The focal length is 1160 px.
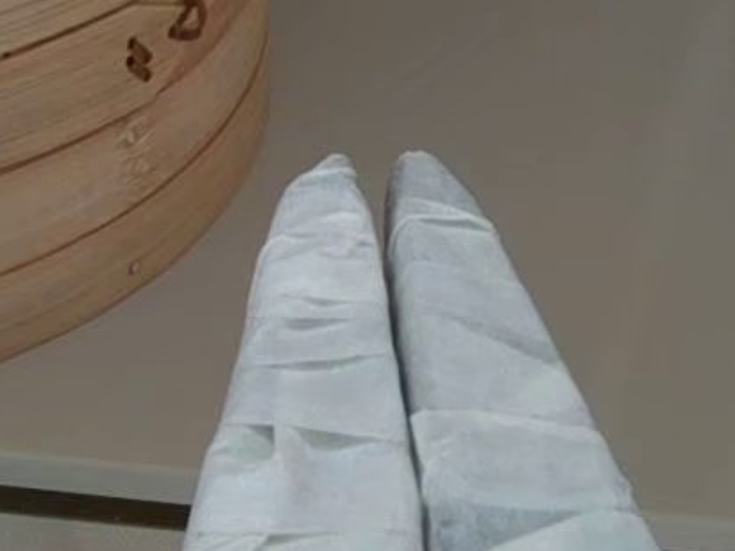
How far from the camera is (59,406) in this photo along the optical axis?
10.92 inches

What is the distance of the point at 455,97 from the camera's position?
364mm

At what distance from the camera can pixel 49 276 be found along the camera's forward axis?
0.287 metres

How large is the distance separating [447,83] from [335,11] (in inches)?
2.08

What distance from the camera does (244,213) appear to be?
0.320 meters

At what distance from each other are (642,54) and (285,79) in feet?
0.381

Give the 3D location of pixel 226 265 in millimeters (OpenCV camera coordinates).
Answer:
(-38, -3, 306)

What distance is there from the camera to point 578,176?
343 mm

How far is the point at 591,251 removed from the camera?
325 mm

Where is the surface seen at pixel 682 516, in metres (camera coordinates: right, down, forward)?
(0.074, 0.057, 0.282)

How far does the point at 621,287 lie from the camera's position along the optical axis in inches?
12.51

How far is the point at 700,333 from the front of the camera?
30.7 centimetres

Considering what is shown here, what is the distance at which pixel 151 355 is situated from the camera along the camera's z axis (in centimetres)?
28.9

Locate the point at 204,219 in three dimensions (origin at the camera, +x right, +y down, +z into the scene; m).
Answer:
(-0.045, -0.016, 0.314)
